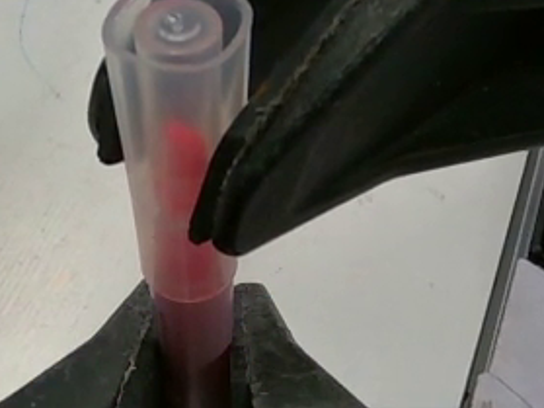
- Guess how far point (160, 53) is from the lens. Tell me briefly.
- The distance between the lens and point (160, 53) is 82 mm.
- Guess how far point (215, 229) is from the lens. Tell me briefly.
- The distance between the lens and point (215, 229) is 91 mm.
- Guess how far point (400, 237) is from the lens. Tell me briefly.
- The distance between the lens and point (400, 237) is 496 mm.
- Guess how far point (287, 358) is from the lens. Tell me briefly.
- The distance between the lens and point (287, 358) is 101 mm.
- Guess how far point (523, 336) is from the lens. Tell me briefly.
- The distance between the lens and point (523, 336) is 498 mm.
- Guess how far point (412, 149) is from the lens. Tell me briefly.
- The distance between the lens and point (412, 149) is 119 mm.
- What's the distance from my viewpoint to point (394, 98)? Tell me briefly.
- The depth at point (394, 98) is 104 mm.
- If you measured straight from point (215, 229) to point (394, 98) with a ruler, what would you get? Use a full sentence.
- Measured in 3D, the distance from point (215, 229) to point (394, 98) is 32 mm.
